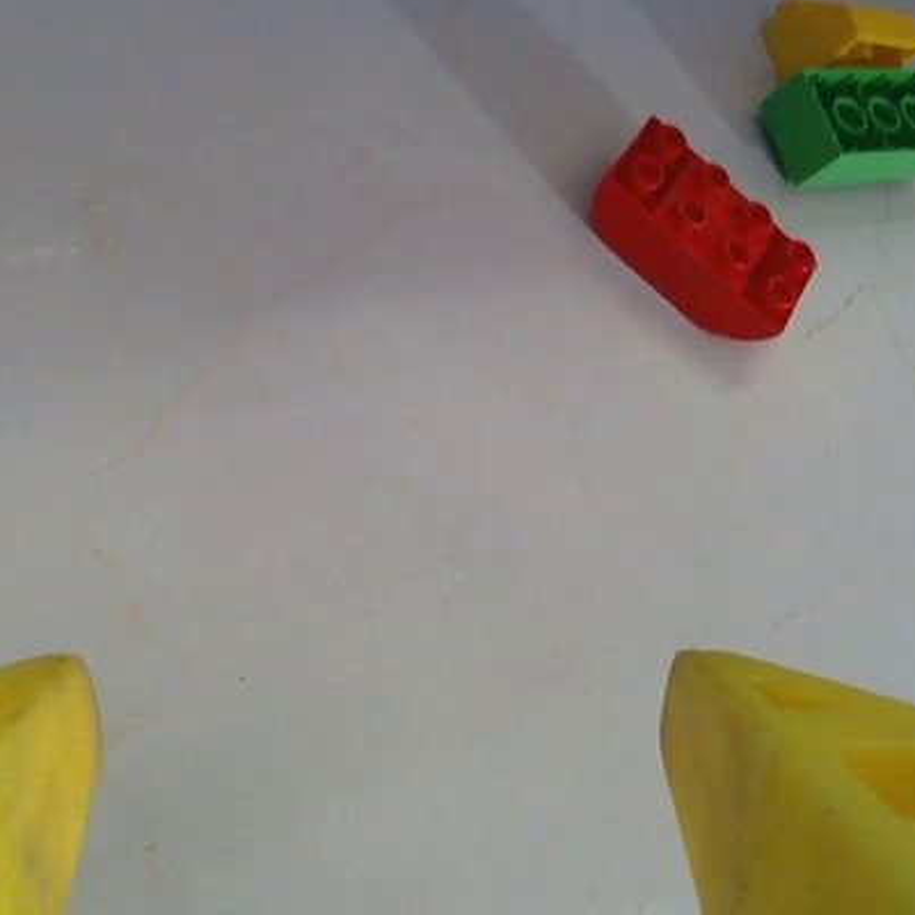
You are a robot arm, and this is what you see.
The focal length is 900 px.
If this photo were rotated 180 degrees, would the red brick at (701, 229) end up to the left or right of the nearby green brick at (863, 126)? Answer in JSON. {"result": "right"}
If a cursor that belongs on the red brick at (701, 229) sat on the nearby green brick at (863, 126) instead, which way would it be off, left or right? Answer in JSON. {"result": "right"}
